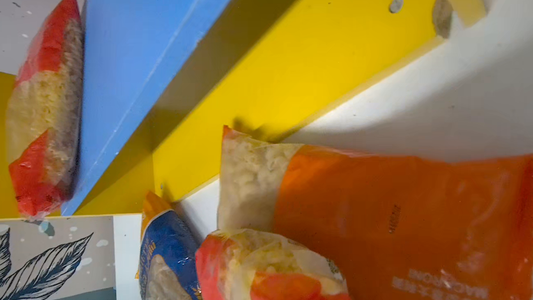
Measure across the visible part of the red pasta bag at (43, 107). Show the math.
Physical size ≈ 20.6 cm
Endpoints: (37, 217), (49, 13)
Apparent size = √((49 - 37)² + (217 - 13)²) = 204 px
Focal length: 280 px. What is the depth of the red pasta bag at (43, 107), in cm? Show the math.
Distance = focal length · physical size / apparent size = 280 · 20.6 / 204 = 28.3 cm
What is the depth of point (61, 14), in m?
0.298
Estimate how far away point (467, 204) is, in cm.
14.2
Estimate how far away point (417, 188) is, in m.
0.156
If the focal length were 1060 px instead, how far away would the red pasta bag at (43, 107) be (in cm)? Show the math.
Distance = focal length · physical size / apparent size = 1060 · 20.6 / 204 = 107.0 cm
